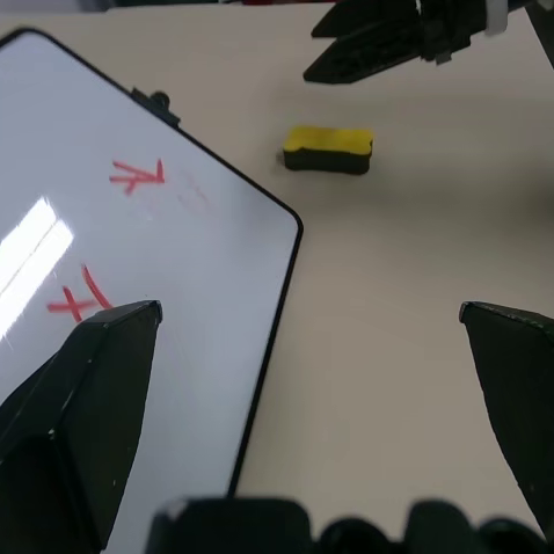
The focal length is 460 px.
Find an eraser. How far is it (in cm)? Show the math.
Location: (327, 150)
Edge pixels: (283, 147), (371, 152)
Span in pixels = sqrt((371 - 283)^2 + (152 - 147)^2) = 88 px
Actual span ≈ 6.5 cm
Depth = focal length * actual span / span in pixels = 460 * 6.5 / 88 = 34.0 cm
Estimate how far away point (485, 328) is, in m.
0.10
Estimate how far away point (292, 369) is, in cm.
24.1
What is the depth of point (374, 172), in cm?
34.6
